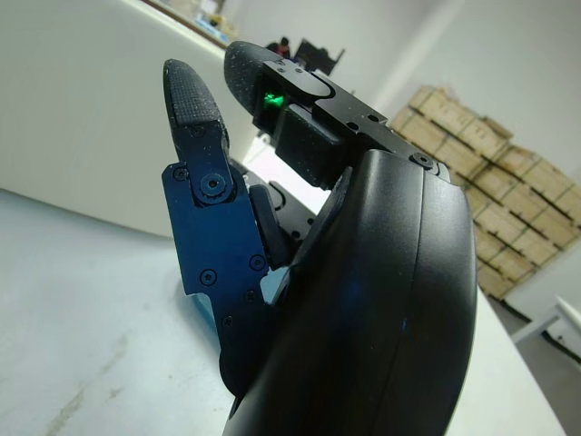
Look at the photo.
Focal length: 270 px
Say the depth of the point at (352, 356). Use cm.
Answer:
roughly 4.8 centimetres
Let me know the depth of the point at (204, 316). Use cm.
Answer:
roughly 21.2 centimetres
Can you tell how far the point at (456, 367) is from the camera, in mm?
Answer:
roughly 51 millimetres
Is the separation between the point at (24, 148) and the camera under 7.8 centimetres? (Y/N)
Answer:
N
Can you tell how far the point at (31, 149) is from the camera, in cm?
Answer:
roughly 18.8 centimetres
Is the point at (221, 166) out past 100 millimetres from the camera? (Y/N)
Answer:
N
